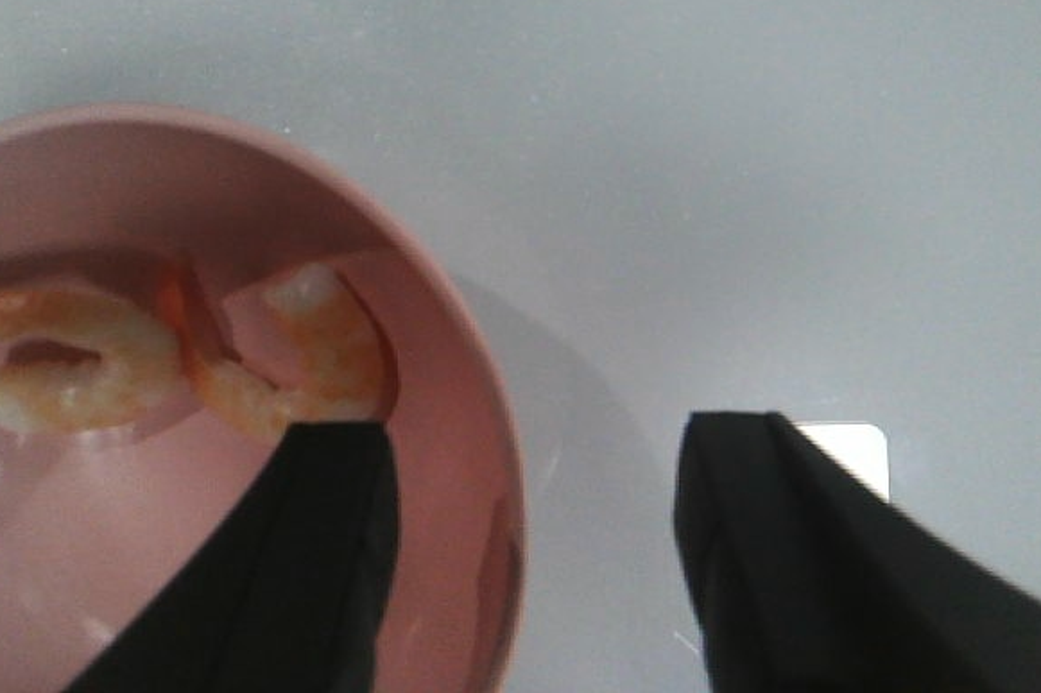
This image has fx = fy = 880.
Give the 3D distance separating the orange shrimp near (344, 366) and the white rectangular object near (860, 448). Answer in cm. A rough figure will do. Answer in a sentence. That's roughly 11 cm.
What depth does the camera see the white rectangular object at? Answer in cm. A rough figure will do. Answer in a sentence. I'd say 19 cm.
